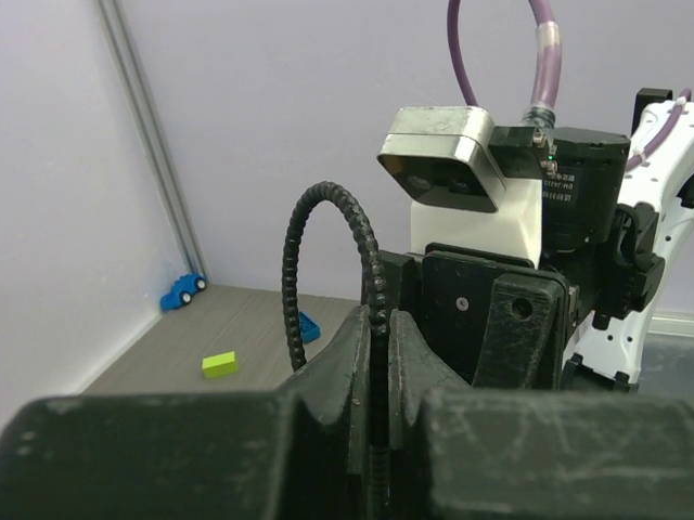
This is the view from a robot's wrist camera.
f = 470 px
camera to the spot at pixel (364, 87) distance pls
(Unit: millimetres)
around 722 mm
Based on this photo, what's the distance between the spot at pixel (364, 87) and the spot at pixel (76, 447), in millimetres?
around 744 mm
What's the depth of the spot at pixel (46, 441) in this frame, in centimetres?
around 3.4 cm
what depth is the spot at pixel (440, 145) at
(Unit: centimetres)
around 16.5 cm
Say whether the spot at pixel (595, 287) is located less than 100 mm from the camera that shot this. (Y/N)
N
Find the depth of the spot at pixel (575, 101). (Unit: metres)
around 0.627 m
